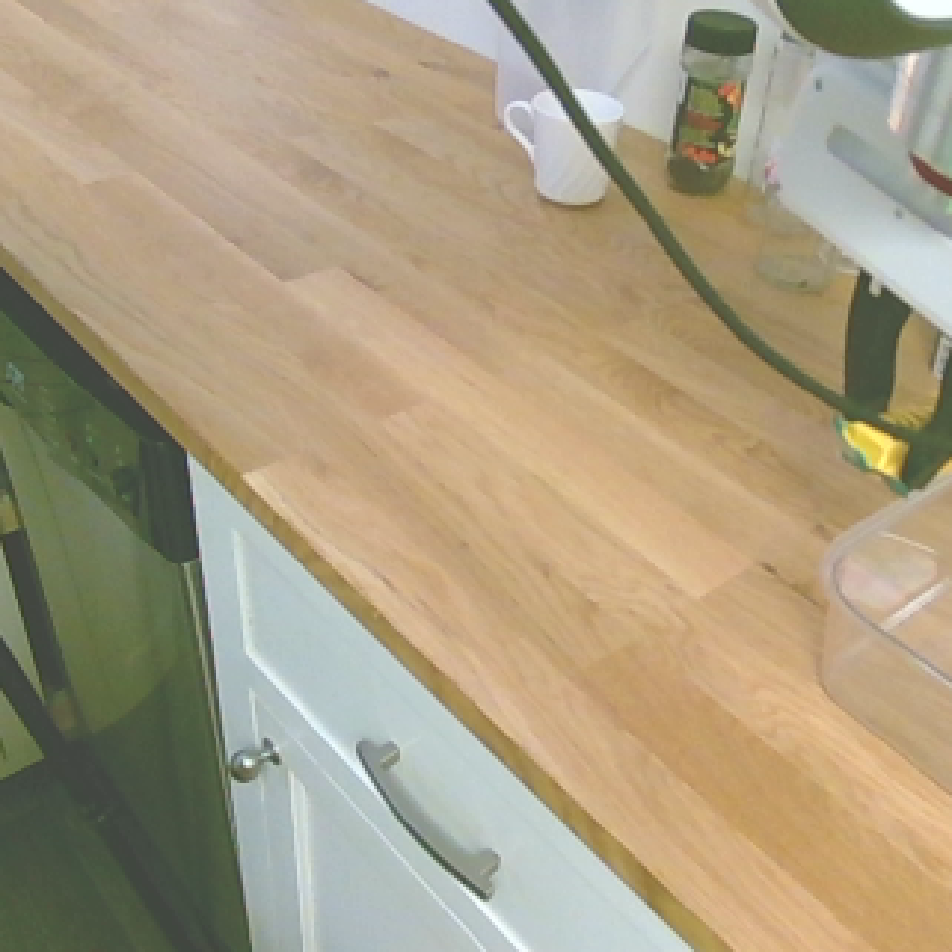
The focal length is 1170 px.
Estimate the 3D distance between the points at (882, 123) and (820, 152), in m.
0.042
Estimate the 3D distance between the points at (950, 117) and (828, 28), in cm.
9.5
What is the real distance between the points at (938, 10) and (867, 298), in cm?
20.8
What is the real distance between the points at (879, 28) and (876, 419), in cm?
26.8
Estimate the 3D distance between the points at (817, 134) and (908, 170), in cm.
5.3
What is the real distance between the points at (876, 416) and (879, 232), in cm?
10.6
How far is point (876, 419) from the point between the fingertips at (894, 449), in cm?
1.8
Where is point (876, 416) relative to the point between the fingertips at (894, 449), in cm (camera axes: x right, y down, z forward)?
-0.7, -1.6, 0.6
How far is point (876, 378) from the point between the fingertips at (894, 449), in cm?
4.0
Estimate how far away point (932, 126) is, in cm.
42.1
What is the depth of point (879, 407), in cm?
56.8
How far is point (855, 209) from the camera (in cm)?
50.6
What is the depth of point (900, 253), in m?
0.492
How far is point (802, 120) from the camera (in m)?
0.516
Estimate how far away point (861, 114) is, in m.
0.484
